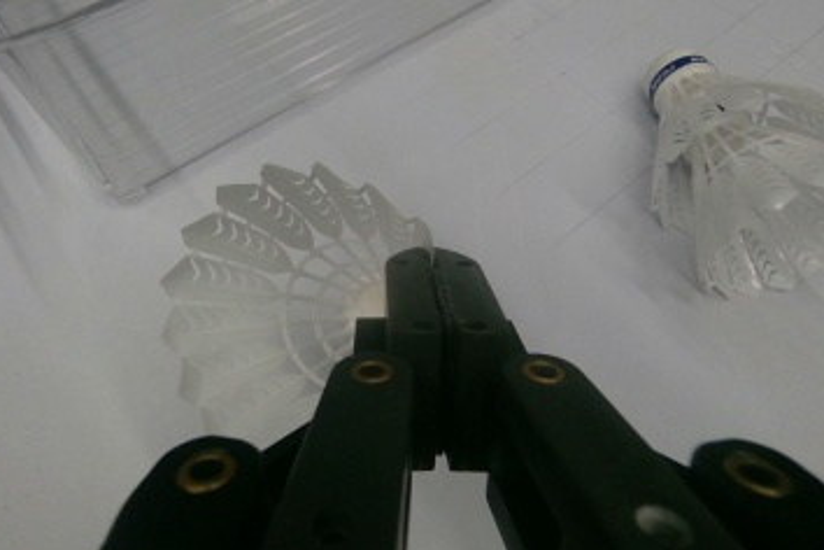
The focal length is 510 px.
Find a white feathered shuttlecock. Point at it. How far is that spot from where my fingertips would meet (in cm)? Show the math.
Where the fingertips would meet: at (427, 309), depth: about 11.2 cm
White feathered shuttlecock: at (766, 187), depth: about 15.4 cm
Ahead = object depth - fingertip depth = 15.4 - 11.2 = 4.2 cm
Right of the fingertips: about 10.7 cm
Down from the fingertips: about -3.5 cm
Total distance = sqrt(ahead^2 + right^2 + down^2) = sqrt(4.2^2 + 10.7^2 + (-3.5)^2) = 12.0 cm
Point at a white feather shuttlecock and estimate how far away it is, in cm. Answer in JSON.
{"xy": [278, 280], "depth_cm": 15.0}
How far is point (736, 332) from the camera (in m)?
0.184
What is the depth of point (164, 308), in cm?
18.5
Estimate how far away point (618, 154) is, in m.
0.219
